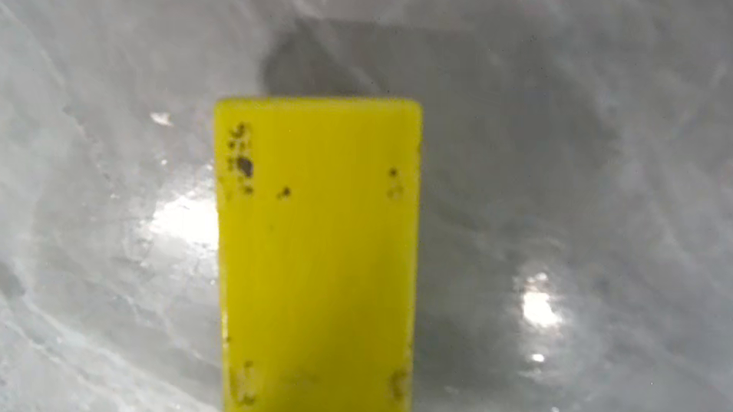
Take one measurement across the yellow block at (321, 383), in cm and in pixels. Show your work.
Real span ~ 2.7 cm
Opposite edges: (225, 383), (410, 383)
Span in the image = 410 - 225 = 185 px
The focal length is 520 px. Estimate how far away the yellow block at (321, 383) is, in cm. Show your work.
Distance from the camera = focal length * real span / span in the image = 520 * 2.7 / 185 = 7.6 cm
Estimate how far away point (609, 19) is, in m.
0.080
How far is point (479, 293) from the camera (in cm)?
9.7
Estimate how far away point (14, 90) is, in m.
0.099
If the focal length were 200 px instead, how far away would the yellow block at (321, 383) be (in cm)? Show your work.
Distance from the camera = focal length * real span / span in the image = 200 * 2.7 / 185 = 2.9 cm
